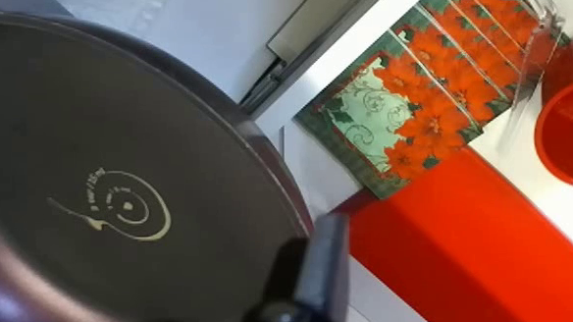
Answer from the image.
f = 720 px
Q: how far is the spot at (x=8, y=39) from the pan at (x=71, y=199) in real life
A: around 123 millimetres
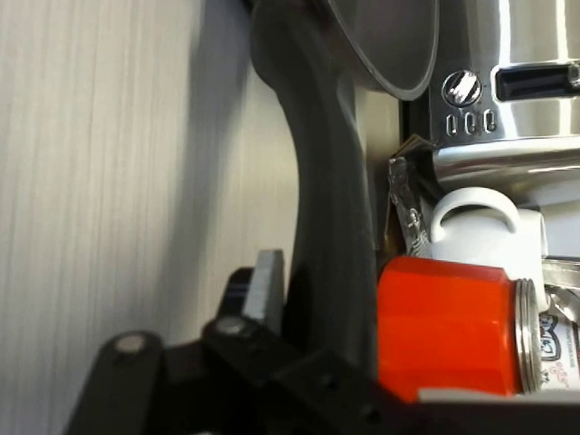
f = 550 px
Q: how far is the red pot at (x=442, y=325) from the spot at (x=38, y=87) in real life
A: around 242 millimetres
